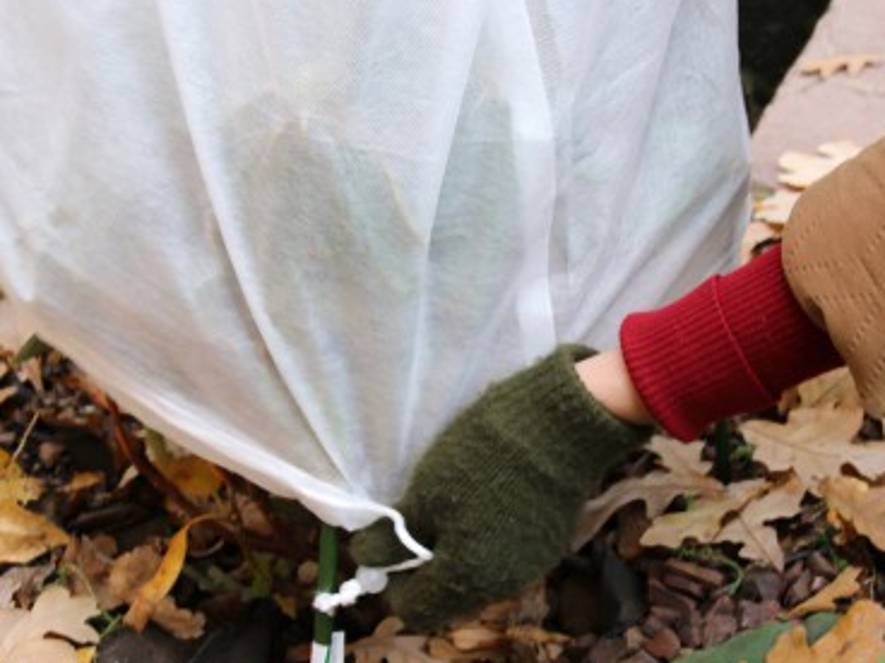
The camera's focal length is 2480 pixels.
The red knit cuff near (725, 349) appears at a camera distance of 135 cm.
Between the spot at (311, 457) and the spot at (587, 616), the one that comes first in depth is the spot at (311, 457).
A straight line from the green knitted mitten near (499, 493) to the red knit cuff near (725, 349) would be 15 cm long.
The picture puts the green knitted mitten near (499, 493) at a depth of 135 cm.
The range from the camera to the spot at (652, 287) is 147 cm.
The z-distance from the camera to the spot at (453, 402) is 136 cm.
